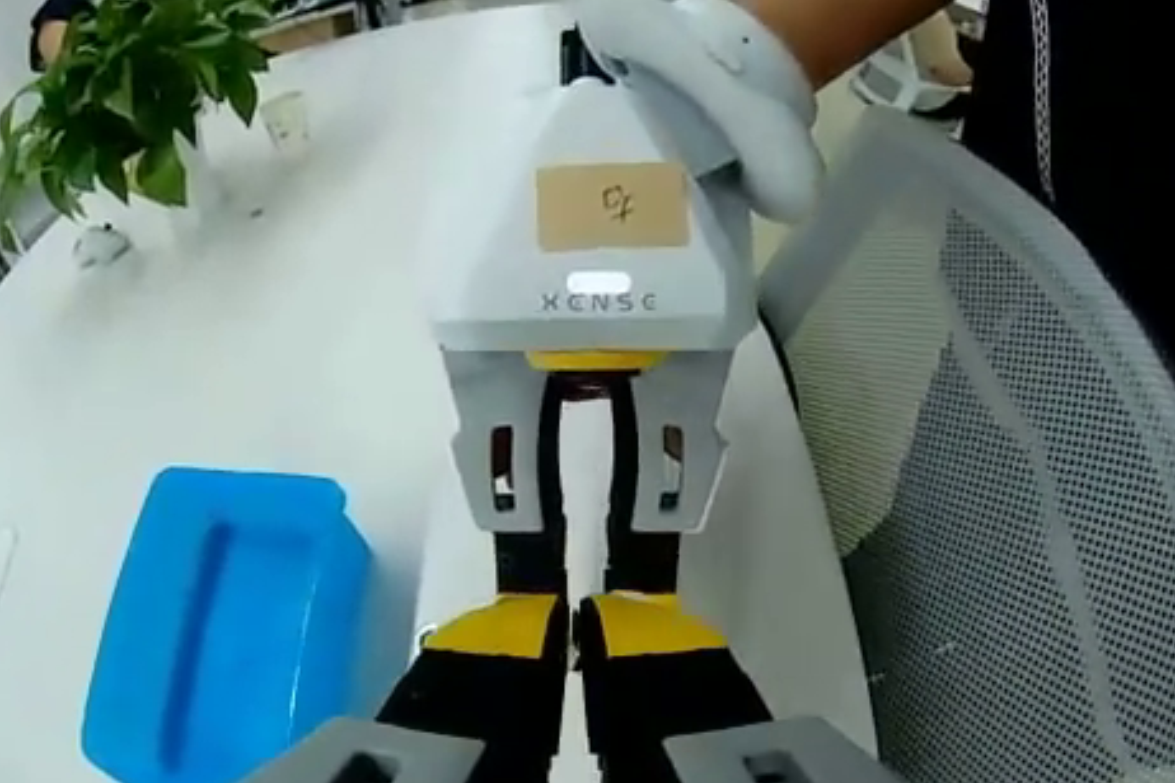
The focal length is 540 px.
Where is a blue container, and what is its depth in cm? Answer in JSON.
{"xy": [235, 616], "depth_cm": 21.3}
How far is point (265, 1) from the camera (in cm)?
43.4
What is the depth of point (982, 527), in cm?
19.6
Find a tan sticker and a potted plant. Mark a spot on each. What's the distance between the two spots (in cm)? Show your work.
Tan sticker: pixel (591, 204), depth ≈ 8.6 cm
Potted plant: pixel (166, 47), depth ≈ 34.4 cm
Offset across the image ≈ 47.6 cm
Depth offset = 34.4 - 8.6 = 25.8 cm
Distance = sqrt(offset across the image^2 + depth offset^2) = sqrt(47.6^2 + 25.8^2) = 54.1 cm
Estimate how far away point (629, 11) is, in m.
0.085
